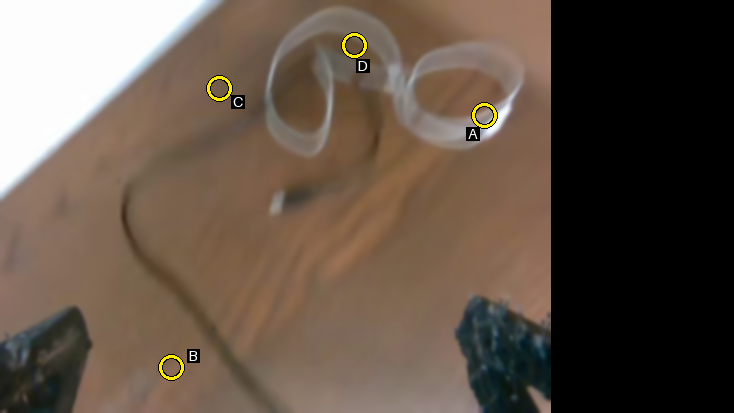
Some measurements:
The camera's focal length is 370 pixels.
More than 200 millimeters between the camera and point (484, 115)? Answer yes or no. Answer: yes
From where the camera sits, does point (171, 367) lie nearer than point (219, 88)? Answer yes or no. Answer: yes
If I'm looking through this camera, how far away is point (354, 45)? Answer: approx. 412 millimeters
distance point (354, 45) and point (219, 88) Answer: approx. 159 millimeters
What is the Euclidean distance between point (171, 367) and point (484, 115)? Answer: approx. 397 millimeters
